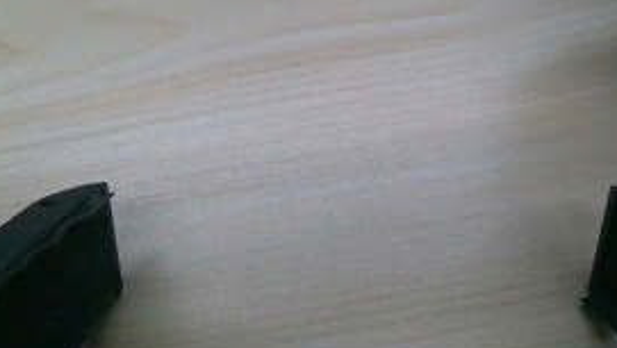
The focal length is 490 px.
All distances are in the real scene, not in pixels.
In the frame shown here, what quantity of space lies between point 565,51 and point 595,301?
6.6 cm

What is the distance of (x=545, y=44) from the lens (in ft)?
0.419

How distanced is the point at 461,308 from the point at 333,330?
26 millimetres

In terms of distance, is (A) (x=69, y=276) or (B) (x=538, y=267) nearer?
(A) (x=69, y=276)

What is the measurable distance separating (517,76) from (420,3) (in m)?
0.033

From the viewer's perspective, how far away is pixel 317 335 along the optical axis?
0.318ft

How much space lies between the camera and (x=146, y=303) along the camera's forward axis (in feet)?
0.327

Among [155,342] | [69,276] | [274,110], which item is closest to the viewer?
[69,276]

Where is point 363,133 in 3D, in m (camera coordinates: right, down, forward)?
(0.013, -0.010, 0.116)

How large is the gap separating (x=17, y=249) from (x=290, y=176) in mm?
59

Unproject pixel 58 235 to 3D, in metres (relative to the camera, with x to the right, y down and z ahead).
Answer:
(-0.036, 0.009, 0.070)

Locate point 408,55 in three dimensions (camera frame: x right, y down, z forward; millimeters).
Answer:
(26, -30, 126)

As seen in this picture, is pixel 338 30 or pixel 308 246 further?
pixel 338 30

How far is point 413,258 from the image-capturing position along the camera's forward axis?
104 millimetres

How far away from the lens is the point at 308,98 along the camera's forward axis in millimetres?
120

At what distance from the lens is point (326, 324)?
9.8 cm

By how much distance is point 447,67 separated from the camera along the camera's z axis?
0.409 feet

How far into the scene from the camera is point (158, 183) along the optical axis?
0.111 metres

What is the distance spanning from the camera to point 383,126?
0.385ft

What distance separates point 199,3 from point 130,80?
0.029 m

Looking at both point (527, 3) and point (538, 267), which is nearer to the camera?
point (538, 267)

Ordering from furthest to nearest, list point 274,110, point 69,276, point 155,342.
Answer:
point 274,110
point 155,342
point 69,276

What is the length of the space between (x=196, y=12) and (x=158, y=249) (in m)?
0.065
